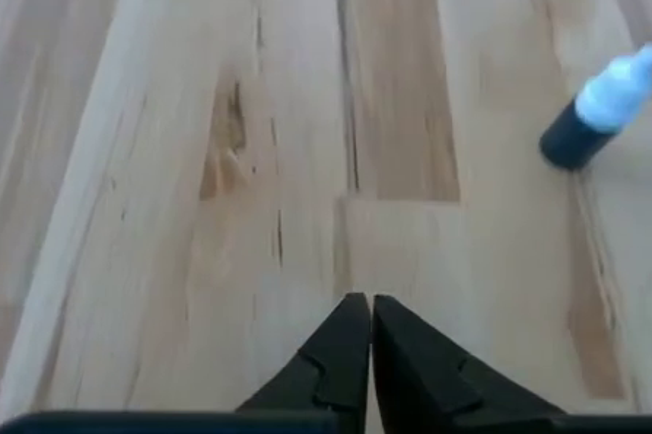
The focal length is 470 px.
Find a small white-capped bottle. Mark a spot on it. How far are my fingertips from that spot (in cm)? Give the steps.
Where the fingertips would meet: pixel (376, 319), depth ≈ 11.0 cm
Small white-capped bottle: pixel (613, 96), depth ≈ 14.7 cm
Forward = object depth − fingertip depth = 14.7 − 11.0 = 3.7 cm
Right of the fingertips ≈ 7.8 cm
Down from the fingertips ≈ -6.3 cm
Distance = √(forward² + right² + down²) = √(3.7² + 7.8² + (-6.3)²) = 10.7 cm
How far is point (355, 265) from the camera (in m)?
0.155
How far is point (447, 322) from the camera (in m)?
0.149
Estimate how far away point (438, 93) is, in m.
0.194
